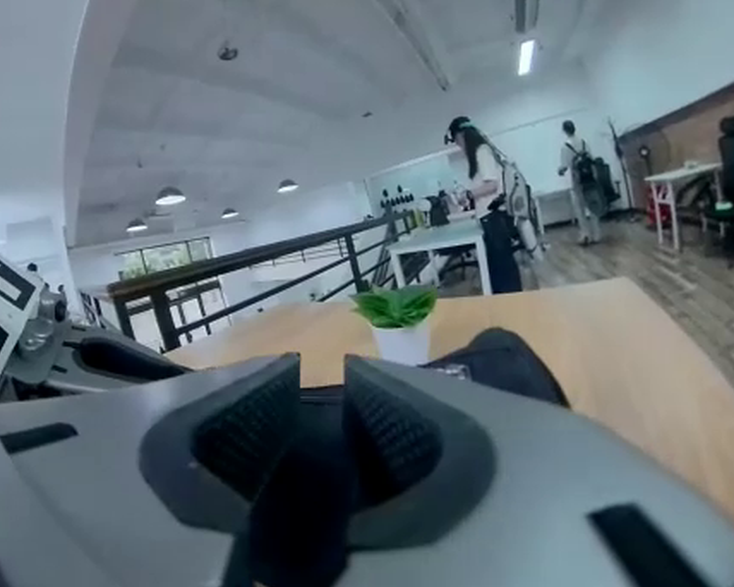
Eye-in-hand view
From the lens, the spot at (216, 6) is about 1.291 metres away.
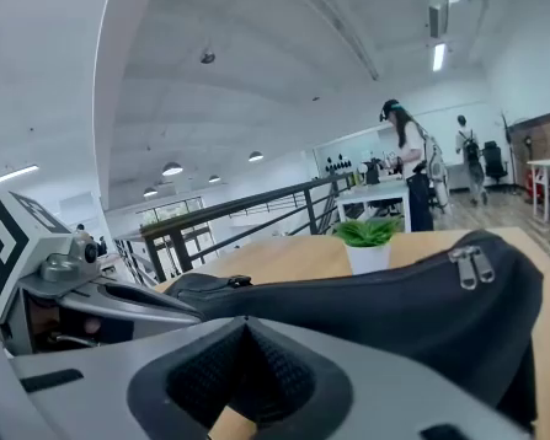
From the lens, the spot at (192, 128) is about 4.573 metres away.
